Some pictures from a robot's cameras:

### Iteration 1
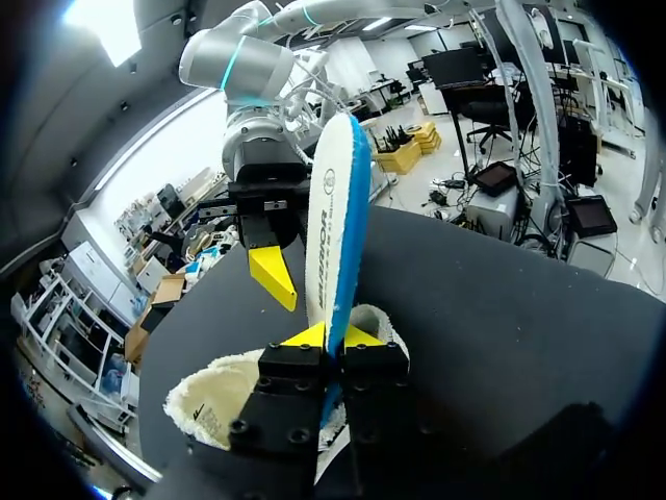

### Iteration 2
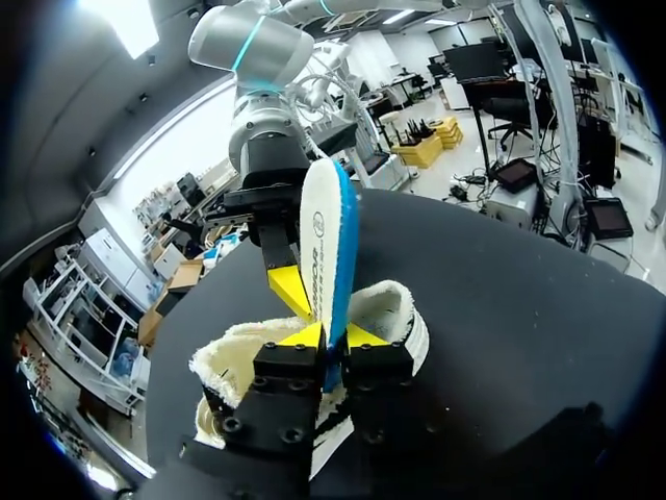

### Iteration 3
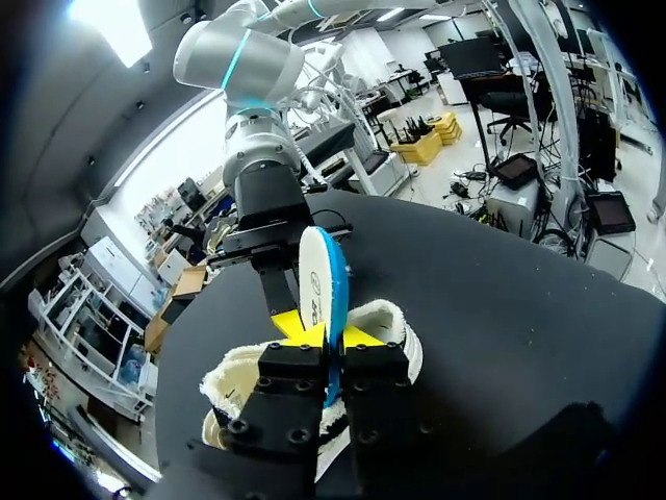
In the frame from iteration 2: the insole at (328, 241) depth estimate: 3.7 in
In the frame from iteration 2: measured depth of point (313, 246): 4.3 in
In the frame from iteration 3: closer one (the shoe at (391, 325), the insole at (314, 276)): The insole
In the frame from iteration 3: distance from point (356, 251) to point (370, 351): 9.0 in
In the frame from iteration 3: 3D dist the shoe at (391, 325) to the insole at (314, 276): 3.2 in
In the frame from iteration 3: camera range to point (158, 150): 120.2 in
